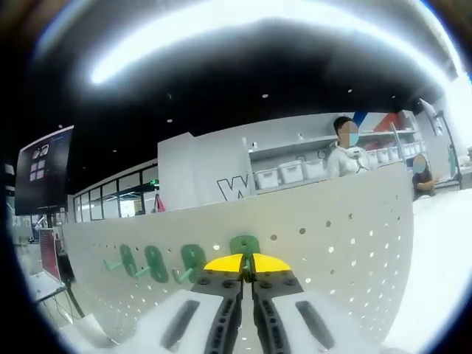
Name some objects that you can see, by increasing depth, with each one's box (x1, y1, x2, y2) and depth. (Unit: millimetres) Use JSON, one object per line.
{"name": "green hook", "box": [171, 268, 195, 285], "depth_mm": 127}
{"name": "white storage bin", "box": [303, 160, 325, 179], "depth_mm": 1988}
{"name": "white storage bin", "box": [278, 161, 303, 184], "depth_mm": 1996}
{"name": "white storage bin", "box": [254, 168, 279, 189], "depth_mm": 2031}
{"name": "white shelf", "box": [249, 130, 416, 161], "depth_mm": 2271}

